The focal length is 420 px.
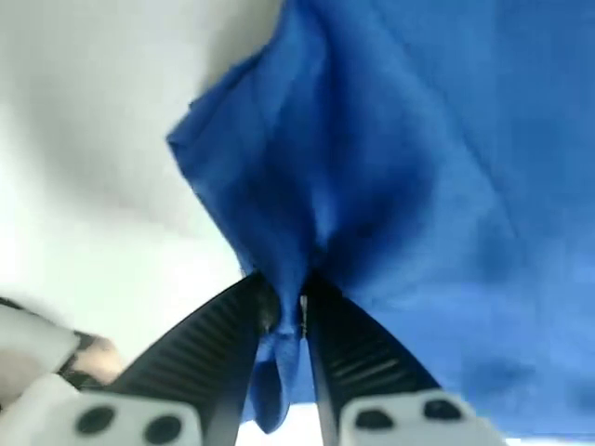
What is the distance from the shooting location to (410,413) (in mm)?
74

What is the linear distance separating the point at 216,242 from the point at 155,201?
20 millimetres

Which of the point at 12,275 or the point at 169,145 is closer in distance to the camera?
the point at 169,145

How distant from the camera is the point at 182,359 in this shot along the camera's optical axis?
91 millimetres

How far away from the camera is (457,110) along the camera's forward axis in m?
0.094

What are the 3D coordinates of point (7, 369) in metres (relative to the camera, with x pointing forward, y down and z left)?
(0.153, 0.054, 0.110)

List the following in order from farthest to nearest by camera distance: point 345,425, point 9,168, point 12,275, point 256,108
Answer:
point 12,275
point 9,168
point 256,108
point 345,425

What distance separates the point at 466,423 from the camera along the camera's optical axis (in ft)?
0.237

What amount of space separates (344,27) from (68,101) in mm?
72

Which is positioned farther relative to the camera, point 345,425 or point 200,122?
point 200,122

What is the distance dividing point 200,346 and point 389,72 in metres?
0.073

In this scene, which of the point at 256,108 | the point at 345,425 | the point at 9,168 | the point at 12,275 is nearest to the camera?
the point at 345,425

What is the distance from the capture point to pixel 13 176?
4.85 inches

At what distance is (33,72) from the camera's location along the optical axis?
0.104 m

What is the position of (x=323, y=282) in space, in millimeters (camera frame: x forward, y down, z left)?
(123, 18, -5)

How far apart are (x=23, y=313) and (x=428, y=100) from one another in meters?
0.157

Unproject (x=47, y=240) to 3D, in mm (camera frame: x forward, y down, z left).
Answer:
(135, 5, 83)

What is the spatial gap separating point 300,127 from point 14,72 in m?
0.074

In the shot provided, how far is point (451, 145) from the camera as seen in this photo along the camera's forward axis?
3.88 inches

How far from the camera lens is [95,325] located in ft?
0.502

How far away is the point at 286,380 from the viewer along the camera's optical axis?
14.0 centimetres

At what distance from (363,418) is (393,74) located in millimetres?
68
